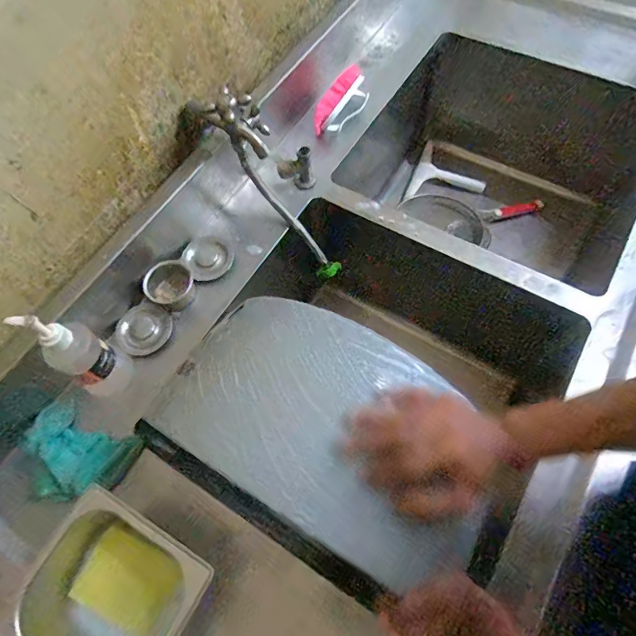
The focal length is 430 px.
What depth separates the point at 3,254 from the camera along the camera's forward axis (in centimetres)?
52.3

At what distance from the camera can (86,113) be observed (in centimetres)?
52.5

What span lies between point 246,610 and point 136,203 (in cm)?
57.9

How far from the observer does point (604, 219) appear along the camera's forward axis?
105.2cm

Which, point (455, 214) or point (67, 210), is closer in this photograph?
point (67, 210)

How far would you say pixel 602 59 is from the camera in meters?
0.931

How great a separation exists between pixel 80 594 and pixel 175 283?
1.386ft

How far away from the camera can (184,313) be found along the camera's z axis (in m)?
0.680

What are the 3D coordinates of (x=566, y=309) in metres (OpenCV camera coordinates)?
(0.377, -0.013, 0.651)

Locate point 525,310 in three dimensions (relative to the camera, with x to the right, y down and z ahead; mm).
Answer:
(345, -12, 713)

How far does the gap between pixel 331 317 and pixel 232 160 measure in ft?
1.228

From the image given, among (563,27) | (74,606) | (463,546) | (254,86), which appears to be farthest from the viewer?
(563,27)

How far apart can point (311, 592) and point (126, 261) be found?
1.748 ft

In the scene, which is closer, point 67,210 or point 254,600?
point 254,600

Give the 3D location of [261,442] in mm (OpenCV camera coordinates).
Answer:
(-56, 123, 421)

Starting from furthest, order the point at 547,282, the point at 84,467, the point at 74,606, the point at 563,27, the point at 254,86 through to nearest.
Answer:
the point at 563,27, the point at 254,86, the point at 547,282, the point at 84,467, the point at 74,606

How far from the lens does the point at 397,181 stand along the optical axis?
1.135m

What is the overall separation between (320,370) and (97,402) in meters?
0.364

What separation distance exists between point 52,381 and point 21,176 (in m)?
0.284

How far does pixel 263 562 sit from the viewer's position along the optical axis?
0.529m

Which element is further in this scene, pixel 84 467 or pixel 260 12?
pixel 260 12

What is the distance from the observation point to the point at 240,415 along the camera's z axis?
0.442 metres

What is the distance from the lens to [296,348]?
472 mm
